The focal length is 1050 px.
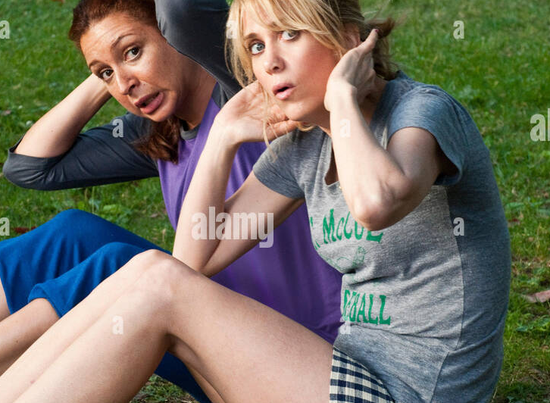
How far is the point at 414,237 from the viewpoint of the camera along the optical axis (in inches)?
103

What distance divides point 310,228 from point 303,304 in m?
0.41

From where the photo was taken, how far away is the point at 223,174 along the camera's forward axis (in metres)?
3.12

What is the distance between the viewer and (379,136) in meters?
2.67

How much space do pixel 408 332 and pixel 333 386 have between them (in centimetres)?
25

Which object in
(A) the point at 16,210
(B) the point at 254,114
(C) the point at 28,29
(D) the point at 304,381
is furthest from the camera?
(C) the point at 28,29

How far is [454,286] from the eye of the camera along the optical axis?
2600 millimetres

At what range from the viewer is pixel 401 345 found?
264 centimetres

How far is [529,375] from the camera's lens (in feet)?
13.1

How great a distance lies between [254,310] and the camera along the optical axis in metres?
2.67

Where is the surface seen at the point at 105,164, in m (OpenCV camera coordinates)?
(-0.62, -0.14, 3.83)

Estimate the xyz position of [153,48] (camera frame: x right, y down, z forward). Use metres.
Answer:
(-0.40, -0.50, 3.43)

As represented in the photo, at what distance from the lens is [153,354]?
2.65m

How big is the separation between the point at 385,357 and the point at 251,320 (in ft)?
1.16

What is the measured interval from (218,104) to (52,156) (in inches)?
29.6

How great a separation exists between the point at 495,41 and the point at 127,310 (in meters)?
7.66

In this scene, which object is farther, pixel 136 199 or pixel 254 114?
pixel 136 199

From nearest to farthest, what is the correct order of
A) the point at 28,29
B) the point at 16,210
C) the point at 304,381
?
the point at 304,381 → the point at 16,210 → the point at 28,29

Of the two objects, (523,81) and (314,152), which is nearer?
(314,152)

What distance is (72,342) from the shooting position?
2710mm

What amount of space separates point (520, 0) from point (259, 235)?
383 inches

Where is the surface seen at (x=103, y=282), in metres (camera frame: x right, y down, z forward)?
(-0.45, 0.21, 2.72)

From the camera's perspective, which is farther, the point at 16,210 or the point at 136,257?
the point at 16,210
